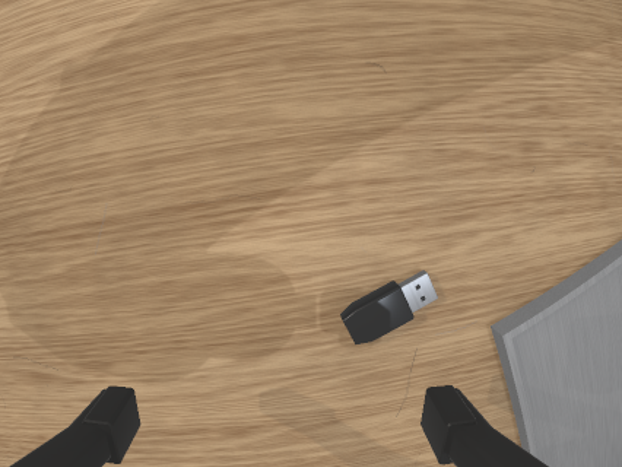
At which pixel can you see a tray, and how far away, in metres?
(603, 359), 0.177 metres

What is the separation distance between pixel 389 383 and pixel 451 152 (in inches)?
3.86

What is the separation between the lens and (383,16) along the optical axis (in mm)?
143

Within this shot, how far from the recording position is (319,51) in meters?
0.14

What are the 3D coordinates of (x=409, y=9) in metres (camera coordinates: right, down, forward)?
(0.039, -0.086, 0.144)

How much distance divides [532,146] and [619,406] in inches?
6.51

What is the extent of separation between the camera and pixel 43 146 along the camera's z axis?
13.9 centimetres

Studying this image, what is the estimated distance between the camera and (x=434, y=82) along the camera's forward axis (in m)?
0.15

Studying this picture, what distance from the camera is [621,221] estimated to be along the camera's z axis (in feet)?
0.55

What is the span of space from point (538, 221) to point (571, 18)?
0.10 meters

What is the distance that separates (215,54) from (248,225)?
0.07 meters

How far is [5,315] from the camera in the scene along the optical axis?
0.488 ft

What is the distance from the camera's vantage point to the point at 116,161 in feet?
0.47

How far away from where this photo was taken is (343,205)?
15.4 centimetres

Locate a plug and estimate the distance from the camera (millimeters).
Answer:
(387, 308), 153 millimeters

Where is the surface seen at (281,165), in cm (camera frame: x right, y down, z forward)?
(-1.1, -2.5, 15.0)
